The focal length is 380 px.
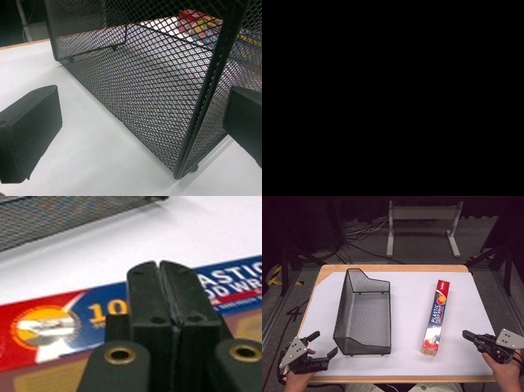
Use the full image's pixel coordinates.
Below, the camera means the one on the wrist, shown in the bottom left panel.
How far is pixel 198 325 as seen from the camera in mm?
77

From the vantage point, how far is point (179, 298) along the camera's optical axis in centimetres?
8.8

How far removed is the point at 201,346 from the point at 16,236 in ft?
1.002

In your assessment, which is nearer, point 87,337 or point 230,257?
point 87,337

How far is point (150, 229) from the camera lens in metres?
0.419

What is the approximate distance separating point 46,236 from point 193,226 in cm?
16.9

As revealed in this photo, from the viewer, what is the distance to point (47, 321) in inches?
8.12

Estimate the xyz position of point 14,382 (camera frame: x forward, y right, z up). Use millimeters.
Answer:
(184, -56, -42)

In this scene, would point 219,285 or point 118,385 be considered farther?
point 219,285

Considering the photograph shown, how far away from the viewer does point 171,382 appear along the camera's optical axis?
8.1cm

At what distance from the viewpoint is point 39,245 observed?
0.379 metres

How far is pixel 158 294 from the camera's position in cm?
9.1

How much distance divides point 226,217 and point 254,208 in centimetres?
5.3

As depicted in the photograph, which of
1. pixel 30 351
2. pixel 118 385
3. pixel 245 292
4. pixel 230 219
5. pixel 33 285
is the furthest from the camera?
pixel 230 219

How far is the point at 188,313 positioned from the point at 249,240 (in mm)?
356

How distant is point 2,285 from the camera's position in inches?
12.78

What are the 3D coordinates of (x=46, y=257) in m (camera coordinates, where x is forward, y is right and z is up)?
(0.362, -0.082, 0.035)

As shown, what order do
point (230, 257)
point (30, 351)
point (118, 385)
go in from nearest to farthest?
point (118, 385) → point (30, 351) → point (230, 257)

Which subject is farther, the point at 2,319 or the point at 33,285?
the point at 33,285

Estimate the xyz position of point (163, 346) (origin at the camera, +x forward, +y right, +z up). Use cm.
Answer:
(7.9, 0.7, -1.1)

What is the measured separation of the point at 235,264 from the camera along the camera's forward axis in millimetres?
259

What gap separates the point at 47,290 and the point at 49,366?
0.144 metres
